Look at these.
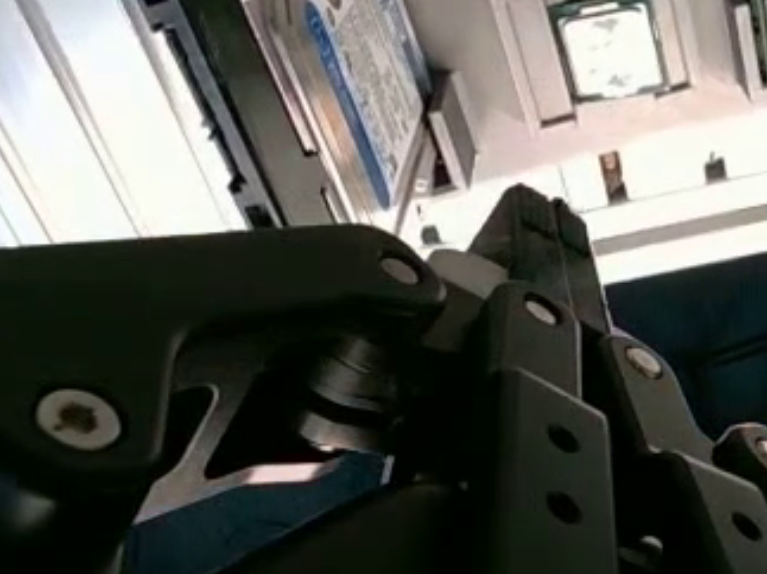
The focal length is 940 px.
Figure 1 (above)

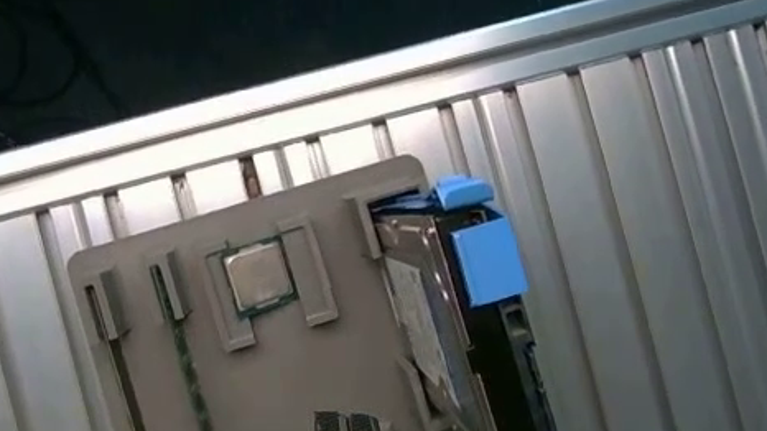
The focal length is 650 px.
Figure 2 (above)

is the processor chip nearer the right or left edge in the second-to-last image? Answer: Right.
